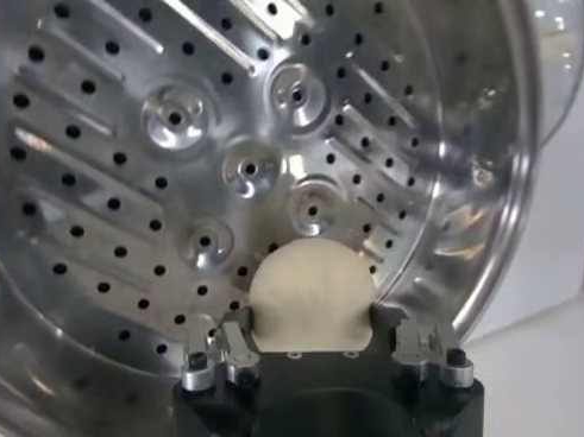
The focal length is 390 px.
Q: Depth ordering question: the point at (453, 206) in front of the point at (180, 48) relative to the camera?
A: No
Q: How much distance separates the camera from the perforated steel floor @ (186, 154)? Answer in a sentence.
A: In camera coordinates, the perforated steel floor @ (186, 154) has a depth of 21.9 cm.
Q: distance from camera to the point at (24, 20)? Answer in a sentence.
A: Along the camera's viewing axis, the point at (24, 20) is 17.5 cm out.
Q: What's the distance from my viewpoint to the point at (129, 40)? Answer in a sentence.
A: Relative to the camera, the point at (129, 40) sits at a depth of 19.5 cm.
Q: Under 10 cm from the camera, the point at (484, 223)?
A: No
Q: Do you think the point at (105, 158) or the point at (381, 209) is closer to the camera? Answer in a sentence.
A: Between the point at (381, 209) and the point at (105, 158), the nearer to the camera turns out to be the point at (105, 158).
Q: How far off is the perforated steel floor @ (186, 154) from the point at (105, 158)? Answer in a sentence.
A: The point at (105, 158) and the perforated steel floor @ (186, 154) are 4.1 cm apart.
